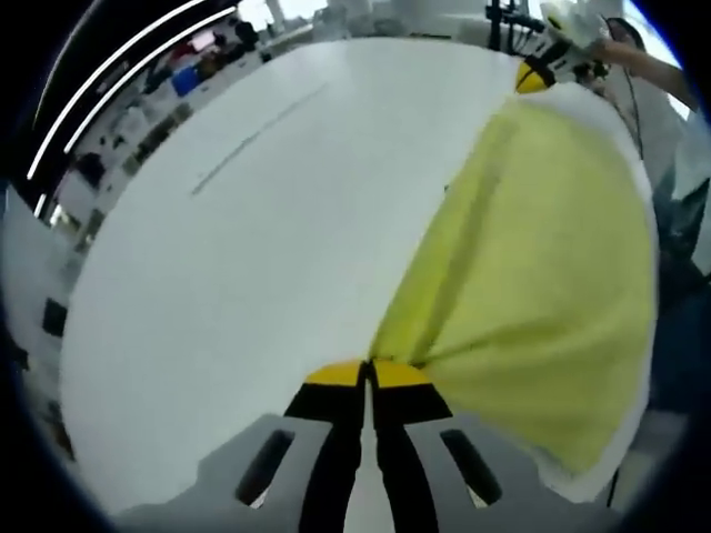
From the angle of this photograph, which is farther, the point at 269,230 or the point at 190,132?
the point at 190,132

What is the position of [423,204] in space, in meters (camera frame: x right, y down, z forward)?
(0.044, -0.042, 0.174)

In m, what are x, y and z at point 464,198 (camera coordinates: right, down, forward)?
(0.075, -0.046, 0.163)

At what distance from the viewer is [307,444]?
0.049 meters

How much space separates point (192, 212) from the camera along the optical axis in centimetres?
23.8

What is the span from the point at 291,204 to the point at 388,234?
3.72 inches

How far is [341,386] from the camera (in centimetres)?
8.4

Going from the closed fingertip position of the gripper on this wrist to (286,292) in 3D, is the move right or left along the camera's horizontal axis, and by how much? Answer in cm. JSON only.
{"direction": "left", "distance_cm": 5.5}

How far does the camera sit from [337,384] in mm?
86

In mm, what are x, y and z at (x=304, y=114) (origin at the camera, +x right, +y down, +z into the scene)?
(-87, -206, 284)

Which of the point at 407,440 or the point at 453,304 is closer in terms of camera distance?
the point at 407,440

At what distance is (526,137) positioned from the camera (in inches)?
7.45

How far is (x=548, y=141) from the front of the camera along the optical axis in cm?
18.4

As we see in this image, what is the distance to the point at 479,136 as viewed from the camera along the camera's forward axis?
0.649ft

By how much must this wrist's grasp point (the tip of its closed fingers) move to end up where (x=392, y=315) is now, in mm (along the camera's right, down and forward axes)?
(18, -18, 6)

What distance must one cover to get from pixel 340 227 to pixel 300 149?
0.428ft

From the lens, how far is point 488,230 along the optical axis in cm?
15.0

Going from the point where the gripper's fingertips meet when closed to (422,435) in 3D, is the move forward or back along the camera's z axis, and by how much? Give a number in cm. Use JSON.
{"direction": "back", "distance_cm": 7.1}

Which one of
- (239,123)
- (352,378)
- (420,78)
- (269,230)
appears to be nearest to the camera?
(352,378)

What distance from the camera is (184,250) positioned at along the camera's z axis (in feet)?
0.688

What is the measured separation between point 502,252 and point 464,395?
96mm

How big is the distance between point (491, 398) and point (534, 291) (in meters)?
0.074

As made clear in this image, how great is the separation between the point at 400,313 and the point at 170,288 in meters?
0.240

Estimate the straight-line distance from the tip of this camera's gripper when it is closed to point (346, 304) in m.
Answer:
0.035

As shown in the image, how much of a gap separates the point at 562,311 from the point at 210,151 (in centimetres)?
49.8

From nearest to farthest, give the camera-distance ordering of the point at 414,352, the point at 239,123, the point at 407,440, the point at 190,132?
the point at 407,440, the point at 414,352, the point at 239,123, the point at 190,132

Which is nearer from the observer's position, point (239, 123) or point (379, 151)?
point (379, 151)
